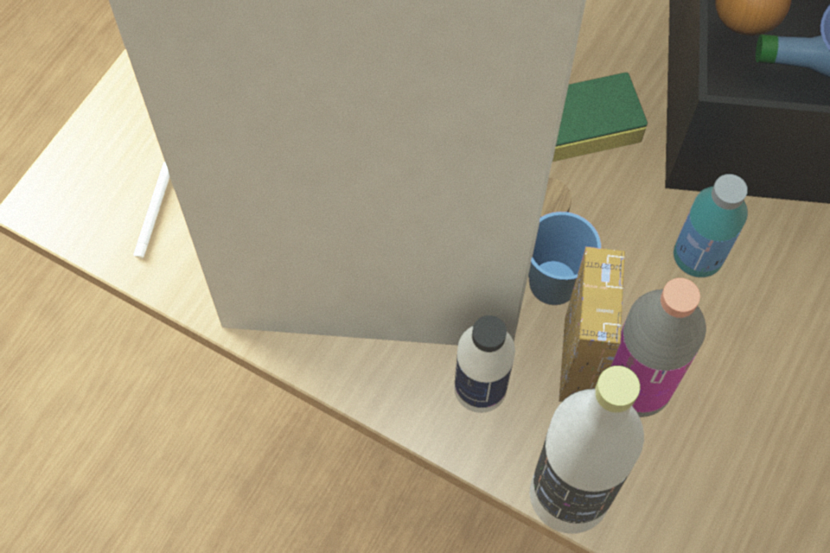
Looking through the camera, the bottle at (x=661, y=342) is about 1.08 meters away.
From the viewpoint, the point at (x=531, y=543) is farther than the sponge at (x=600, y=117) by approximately 0.46 meters.
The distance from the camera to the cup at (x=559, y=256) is 1.28 meters.
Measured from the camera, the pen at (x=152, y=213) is 1.31 meters away.
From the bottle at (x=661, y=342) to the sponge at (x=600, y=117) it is 0.33 meters.
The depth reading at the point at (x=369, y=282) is 1.14 meters.
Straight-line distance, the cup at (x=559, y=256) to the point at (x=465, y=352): 0.20 meters.
